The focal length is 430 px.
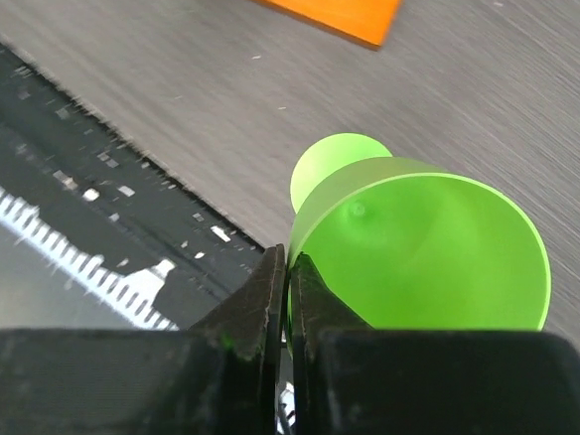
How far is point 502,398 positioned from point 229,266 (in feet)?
1.219

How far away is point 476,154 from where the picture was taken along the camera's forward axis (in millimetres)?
372

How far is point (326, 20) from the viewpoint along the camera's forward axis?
0.349 metres

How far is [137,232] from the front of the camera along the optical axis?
0.396 m

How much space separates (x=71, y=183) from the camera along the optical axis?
0.395m

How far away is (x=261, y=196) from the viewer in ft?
1.272

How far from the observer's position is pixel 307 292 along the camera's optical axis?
10.4 centimetres

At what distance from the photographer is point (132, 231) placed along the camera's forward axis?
0.396 meters

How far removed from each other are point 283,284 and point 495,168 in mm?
321

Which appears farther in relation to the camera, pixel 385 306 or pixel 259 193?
pixel 259 193

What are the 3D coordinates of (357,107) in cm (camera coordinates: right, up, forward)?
(5.9, 9.6, 37.5)

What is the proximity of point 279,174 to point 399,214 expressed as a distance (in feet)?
0.698

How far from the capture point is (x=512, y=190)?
14.72 inches

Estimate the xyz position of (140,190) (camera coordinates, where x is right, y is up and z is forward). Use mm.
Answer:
(-136, 25, 393)

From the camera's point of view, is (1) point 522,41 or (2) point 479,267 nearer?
(2) point 479,267

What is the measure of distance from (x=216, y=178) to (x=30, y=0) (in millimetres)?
230

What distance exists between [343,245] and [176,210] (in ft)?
0.790

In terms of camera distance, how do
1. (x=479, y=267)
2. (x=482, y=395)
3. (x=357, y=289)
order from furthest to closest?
1. (x=357, y=289)
2. (x=479, y=267)
3. (x=482, y=395)

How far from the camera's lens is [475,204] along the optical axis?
148 mm

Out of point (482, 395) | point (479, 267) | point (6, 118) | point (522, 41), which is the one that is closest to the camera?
point (482, 395)

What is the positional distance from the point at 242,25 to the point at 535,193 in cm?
29.7

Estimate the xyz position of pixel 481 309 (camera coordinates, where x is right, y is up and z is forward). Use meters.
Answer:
(0.068, -0.033, 0.152)

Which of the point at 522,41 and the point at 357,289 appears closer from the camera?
the point at 357,289
